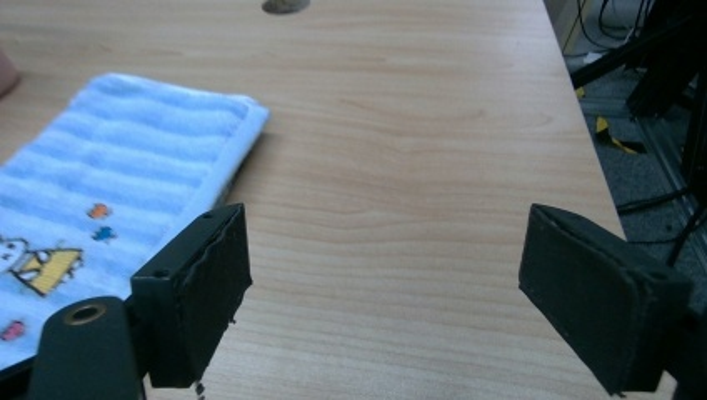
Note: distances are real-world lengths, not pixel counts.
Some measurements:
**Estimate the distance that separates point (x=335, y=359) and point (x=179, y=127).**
I get 6.3 in.

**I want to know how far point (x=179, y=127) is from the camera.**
Its depth is about 8.5 in.

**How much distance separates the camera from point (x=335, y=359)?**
Estimated at 5.8 in.

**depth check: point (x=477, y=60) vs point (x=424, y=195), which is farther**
The farther one is point (x=477, y=60).

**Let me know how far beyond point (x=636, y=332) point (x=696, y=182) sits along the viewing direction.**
Looks like 33.0 in.

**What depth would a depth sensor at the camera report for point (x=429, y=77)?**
Somewhere near 10.6 in.

